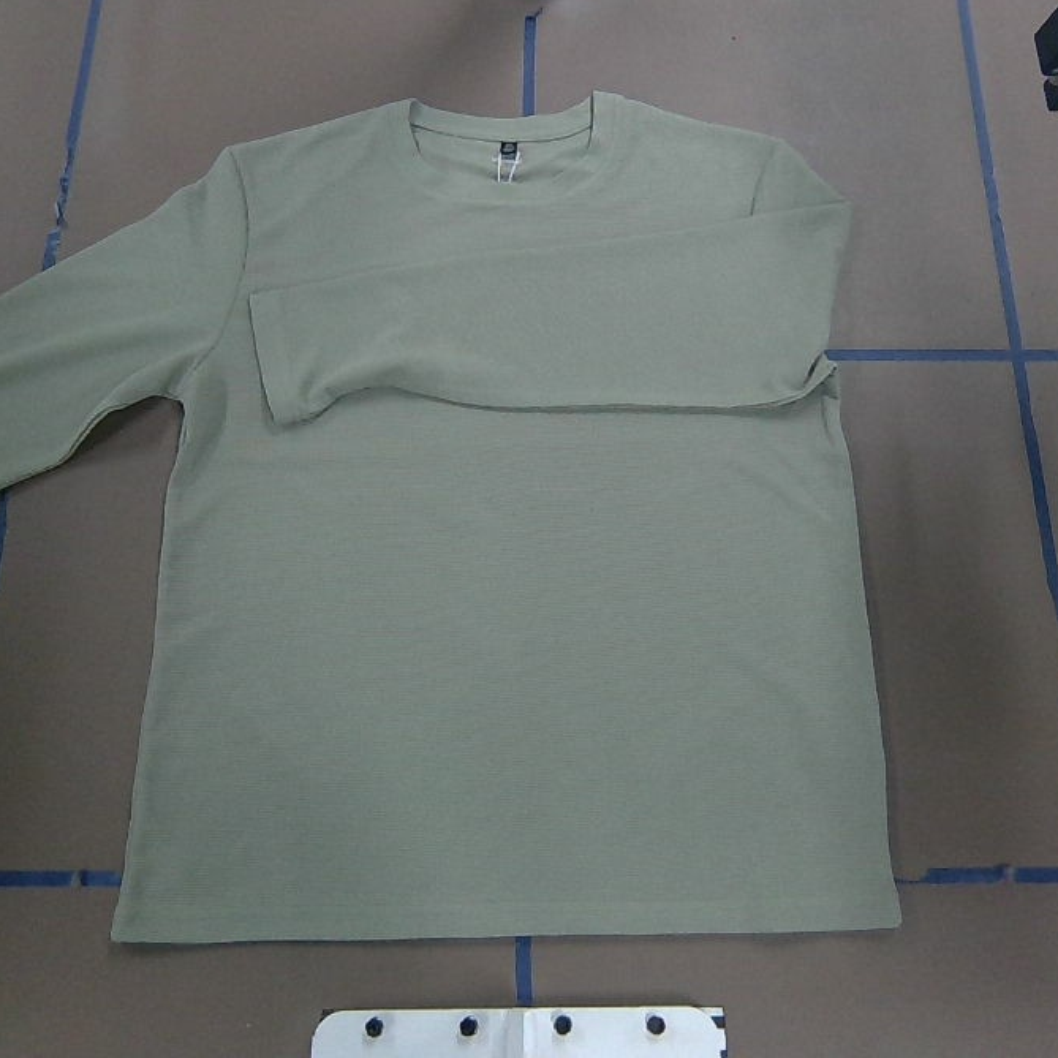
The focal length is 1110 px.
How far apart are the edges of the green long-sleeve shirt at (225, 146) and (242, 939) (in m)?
0.63
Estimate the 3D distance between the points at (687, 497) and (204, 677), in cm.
38.2
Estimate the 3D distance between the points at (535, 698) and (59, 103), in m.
0.68
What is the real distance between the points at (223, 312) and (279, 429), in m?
0.12
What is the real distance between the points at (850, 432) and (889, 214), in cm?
21.2
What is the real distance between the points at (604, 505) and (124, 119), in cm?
54.9
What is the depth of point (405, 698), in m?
0.80
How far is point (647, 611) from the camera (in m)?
0.82
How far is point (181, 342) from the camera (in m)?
0.89
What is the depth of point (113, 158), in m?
0.95
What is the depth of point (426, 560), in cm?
83.1
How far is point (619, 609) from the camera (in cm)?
82.1
